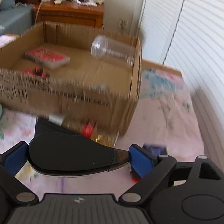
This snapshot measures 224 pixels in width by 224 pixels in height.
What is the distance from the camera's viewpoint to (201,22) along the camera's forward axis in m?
0.507

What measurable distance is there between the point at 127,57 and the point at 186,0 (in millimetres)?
477

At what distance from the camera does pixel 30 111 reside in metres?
0.261

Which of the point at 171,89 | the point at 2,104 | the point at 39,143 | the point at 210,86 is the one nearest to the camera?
the point at 39,143

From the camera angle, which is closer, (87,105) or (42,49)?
(87,105)

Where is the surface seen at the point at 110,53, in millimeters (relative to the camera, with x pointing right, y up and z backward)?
(-1, 131, -386)

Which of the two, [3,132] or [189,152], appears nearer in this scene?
[3,132]

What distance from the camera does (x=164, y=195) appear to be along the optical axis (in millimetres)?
60

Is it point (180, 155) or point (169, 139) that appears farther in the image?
point (169, 139)

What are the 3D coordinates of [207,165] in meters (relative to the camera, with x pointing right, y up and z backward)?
(0.050, -0.027, -0.080)

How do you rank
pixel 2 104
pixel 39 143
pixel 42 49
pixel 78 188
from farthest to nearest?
pixel 42 49
pixel 2 104
pixel 78 188
pixel 39 143

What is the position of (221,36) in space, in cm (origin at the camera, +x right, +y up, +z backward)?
(32.4, 20.6, -41.2)

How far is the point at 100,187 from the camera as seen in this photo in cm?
21.4

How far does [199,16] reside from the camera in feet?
1.674

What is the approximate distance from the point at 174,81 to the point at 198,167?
1.260 feet

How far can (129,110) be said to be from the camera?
9.02 inches

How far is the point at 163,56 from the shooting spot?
0.827 meters

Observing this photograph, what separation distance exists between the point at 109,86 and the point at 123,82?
3.7cm

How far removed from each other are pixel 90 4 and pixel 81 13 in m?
0.174

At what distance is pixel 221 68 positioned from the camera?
42.2cm

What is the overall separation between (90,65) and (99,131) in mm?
180

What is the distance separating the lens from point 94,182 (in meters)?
0.216

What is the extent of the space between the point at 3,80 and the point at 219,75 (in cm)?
50.8
